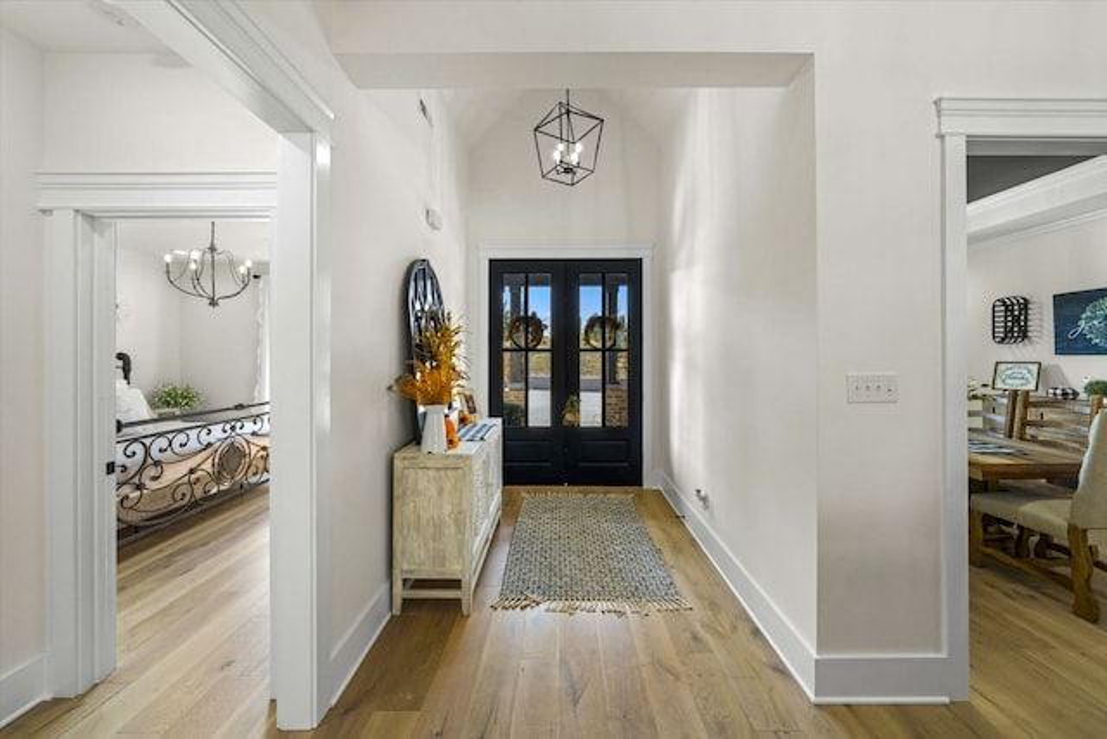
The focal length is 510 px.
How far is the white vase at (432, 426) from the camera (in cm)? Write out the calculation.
Edge pixels: (433, 405), (433, 453)
Physical size ≈ 25.0 cm
Size in pixels = 453 − 405 = 48 px
Depth = focal length × physical size / size in pixels = 510 × 25.0 / 48 = 265.6 cm
